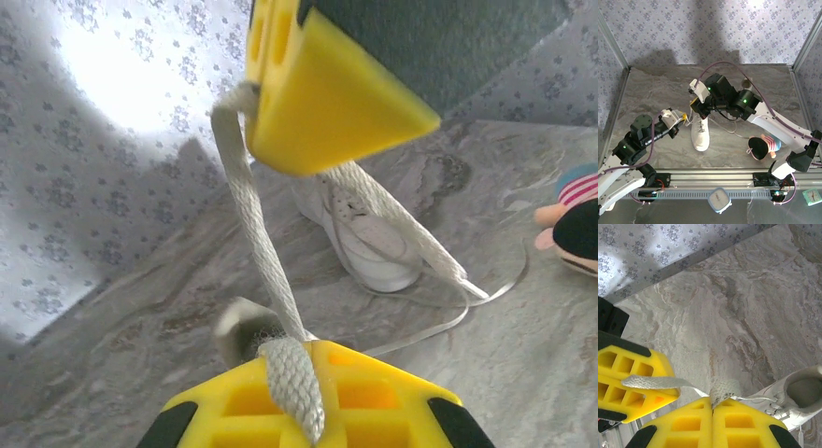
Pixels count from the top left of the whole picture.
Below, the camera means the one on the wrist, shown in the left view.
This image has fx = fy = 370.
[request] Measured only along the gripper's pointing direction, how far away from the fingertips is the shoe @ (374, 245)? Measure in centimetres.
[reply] I'd say 31.8 centimetres.
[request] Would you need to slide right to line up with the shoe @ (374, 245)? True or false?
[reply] true
